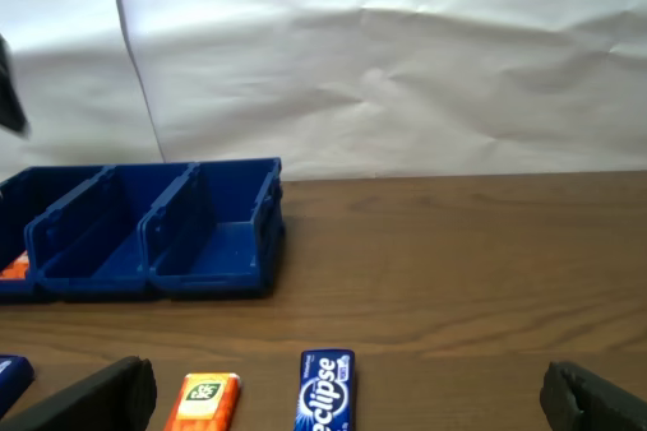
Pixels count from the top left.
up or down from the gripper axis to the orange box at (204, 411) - Down
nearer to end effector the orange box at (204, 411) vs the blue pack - The blue pack
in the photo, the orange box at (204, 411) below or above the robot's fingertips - Below
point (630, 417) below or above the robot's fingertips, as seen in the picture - Below
